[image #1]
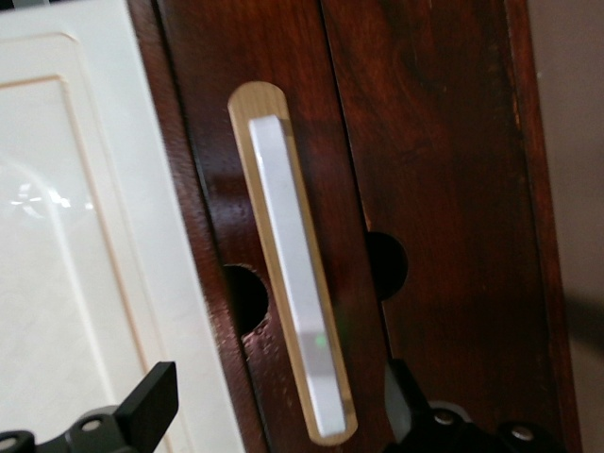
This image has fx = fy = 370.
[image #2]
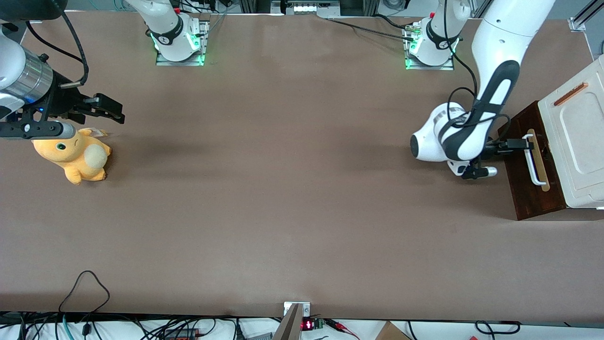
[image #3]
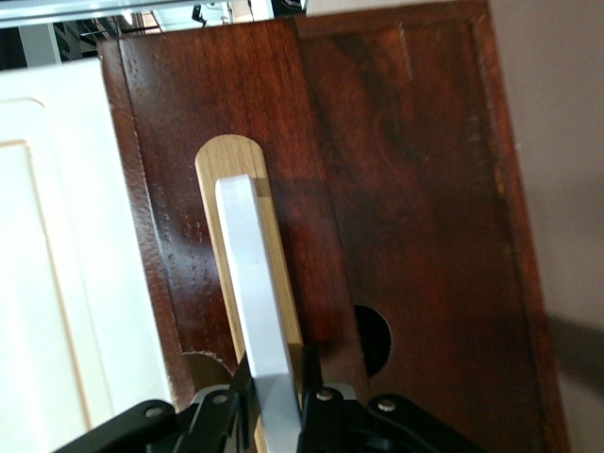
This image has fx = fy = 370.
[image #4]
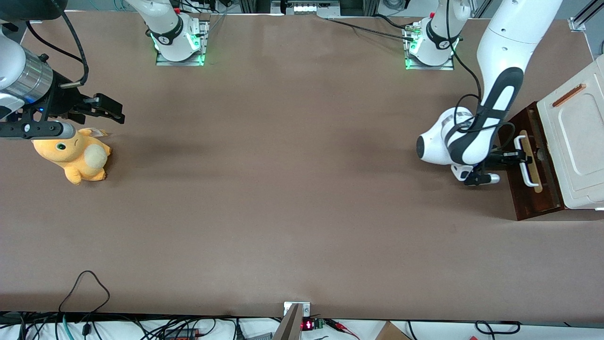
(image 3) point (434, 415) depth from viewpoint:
19.8 centimetres.
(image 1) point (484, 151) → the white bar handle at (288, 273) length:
13.0 centimetres.
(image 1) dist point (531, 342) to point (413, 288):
8.4 centimetres.
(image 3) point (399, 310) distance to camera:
19.5 centimetres.
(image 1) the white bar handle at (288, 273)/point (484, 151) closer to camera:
The white bar handle at (288, 273).
